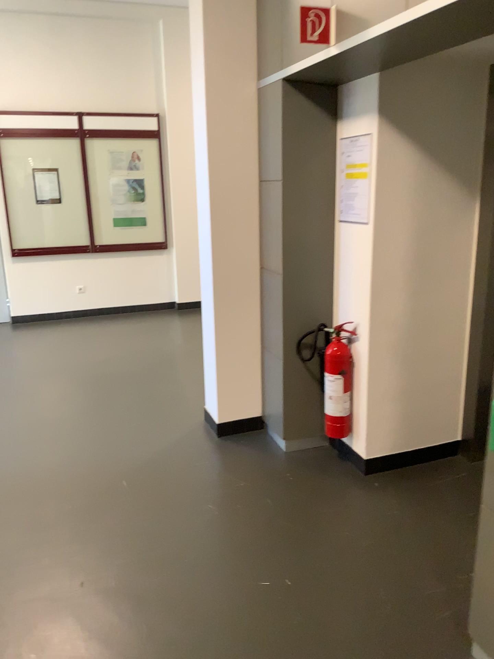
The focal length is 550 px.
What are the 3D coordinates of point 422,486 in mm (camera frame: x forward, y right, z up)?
(2910, 935, -872)

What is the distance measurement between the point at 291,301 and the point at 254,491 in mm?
1057

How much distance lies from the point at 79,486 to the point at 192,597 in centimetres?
108

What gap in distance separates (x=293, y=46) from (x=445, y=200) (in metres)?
1.09

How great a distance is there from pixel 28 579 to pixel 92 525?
0.41 metres

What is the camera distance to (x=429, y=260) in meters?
2.89

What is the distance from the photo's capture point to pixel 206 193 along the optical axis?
3221 mm

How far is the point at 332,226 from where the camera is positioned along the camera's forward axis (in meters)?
3.00

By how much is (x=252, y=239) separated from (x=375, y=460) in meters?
1.46

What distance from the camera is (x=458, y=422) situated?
126 inches

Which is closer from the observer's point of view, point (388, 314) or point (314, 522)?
point (314, 522)

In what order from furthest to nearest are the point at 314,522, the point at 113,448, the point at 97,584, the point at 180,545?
the point at 113,448
the point at 314,522
the point at 180,545
the point at 97,584

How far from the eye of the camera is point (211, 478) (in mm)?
3043

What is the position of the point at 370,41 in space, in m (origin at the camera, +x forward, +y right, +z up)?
(2.05, 0.47, 1.05)

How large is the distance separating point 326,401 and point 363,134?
1420 millimetres

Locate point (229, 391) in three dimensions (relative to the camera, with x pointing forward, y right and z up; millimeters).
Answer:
(3490, -108, -440)

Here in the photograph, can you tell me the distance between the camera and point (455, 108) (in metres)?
2.74

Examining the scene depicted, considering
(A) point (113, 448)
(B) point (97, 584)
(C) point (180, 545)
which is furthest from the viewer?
(A) point (113, 448)

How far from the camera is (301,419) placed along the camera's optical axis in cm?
327

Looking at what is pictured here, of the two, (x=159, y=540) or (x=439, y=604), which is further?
(x=159, y=540)

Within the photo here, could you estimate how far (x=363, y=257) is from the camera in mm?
2795

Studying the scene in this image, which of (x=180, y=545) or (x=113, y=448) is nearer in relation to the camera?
(x=180, y=545)

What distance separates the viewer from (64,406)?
4.04 metres
